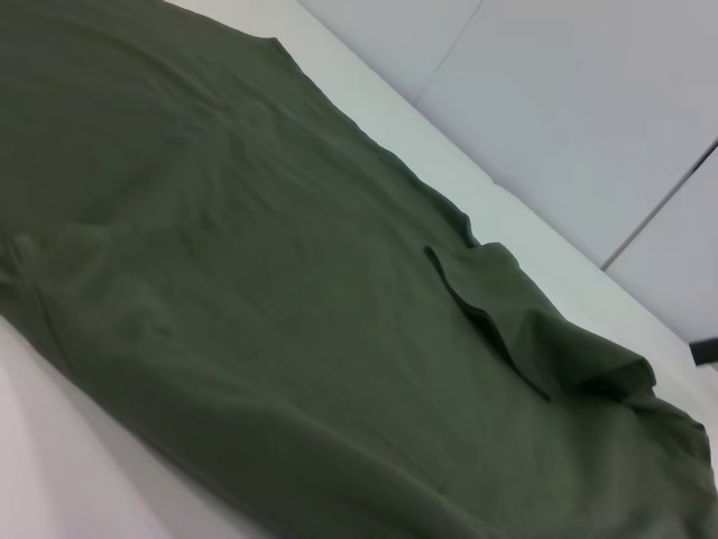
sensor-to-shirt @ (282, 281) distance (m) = 0.387
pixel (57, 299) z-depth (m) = 0.268
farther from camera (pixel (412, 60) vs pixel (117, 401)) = pixel (412, 60)
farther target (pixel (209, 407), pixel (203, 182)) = pixel (203, 182)
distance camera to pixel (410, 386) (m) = 0.374
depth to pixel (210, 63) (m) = 0.631
